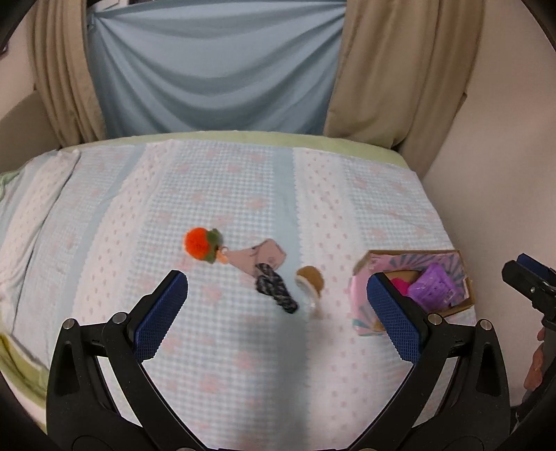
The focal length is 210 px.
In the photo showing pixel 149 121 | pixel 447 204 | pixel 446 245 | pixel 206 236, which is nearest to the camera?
pixel 206 236

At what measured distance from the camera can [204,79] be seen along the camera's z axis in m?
0.740

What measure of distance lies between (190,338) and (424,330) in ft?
1.371

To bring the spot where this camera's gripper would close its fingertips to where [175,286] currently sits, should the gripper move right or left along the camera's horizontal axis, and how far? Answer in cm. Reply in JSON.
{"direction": "left", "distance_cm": 4.8}

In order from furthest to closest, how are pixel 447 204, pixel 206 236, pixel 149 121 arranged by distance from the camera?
pixel 149 121 > pixel 447 204 > pixel 206 236

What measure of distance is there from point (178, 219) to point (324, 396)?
1.750 feet

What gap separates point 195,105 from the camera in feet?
2.704

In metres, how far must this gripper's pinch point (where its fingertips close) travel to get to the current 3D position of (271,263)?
0.336

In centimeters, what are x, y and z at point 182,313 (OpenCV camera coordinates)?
(-19.5, 19.9, 37.5)

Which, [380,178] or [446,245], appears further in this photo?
[380,178]

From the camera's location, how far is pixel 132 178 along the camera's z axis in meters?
0.597

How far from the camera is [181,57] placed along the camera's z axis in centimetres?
63.9

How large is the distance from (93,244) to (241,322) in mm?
463

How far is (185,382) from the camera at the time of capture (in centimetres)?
28.4

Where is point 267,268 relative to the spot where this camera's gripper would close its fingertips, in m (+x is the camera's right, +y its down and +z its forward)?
(-0.020, 0.072, 0.305)

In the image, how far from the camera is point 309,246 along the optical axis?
0.510 metres

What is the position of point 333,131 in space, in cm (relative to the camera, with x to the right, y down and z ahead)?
(23.0, -35.1, 80.9)

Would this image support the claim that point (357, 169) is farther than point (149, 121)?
No

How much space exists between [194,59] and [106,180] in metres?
0.595

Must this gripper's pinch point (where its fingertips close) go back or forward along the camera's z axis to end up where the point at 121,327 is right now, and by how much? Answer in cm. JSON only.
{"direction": "back", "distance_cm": 7.3}

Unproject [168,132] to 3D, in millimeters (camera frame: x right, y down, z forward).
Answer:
(-540, -423, 904)

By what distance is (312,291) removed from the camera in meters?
0.413

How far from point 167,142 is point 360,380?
3.123 feet

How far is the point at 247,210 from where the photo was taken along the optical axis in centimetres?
56.1

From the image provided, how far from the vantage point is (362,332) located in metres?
0.364

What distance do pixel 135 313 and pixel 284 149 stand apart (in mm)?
736

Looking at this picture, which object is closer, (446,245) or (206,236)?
(206,236)
